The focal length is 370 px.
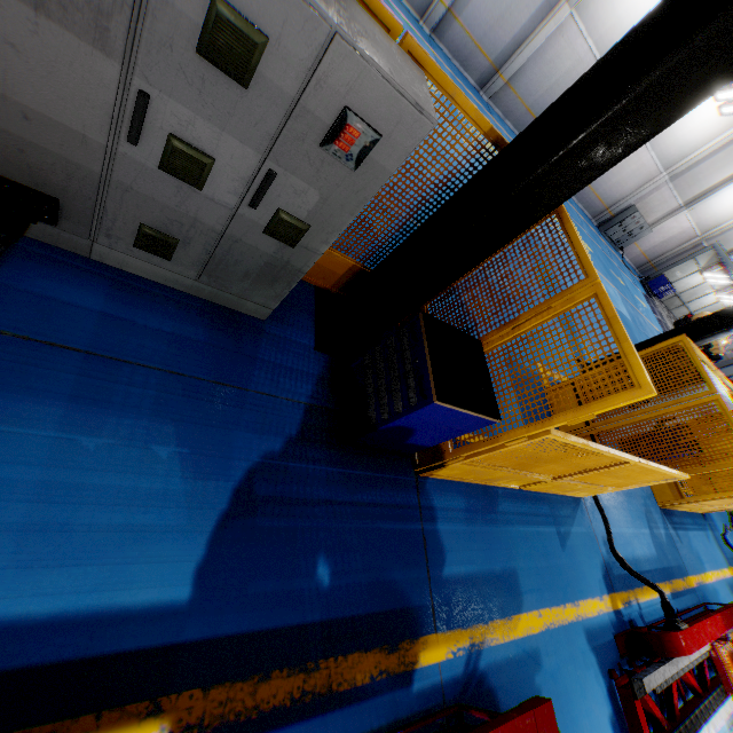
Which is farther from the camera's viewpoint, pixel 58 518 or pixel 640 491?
pixel 640 491

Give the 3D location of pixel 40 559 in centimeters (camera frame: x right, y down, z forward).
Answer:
(-169, 100, 191)

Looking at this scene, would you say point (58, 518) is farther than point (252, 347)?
No

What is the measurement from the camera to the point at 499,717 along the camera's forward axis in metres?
2.63

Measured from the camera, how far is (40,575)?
188 cm

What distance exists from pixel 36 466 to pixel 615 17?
23.1 metres

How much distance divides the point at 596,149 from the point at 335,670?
152 inches

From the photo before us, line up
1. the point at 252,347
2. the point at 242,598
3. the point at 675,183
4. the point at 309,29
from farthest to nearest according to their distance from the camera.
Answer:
1. the point at 675,183
2. the point at 252,347
3. the point at 242,598
4. the point at 309,29

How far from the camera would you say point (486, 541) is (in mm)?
4168

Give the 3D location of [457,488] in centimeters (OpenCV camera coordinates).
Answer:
(105, 141, 424)

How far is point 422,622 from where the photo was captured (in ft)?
10.5

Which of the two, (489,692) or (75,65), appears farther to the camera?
(489,692)

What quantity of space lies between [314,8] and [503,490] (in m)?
4.95

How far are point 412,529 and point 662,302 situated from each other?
3507cm

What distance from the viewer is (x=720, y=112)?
18.4 m

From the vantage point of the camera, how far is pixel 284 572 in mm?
2645

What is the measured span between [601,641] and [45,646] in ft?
19.5

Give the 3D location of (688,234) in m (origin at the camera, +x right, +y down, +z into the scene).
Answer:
(22.51, -9.24, 25.59)

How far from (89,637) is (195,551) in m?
0.60

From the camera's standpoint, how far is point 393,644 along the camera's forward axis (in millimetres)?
2939

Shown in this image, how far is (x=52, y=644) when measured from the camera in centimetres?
181

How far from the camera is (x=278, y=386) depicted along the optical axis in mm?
3281

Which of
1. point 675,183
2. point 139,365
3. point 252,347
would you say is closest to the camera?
point 139,365
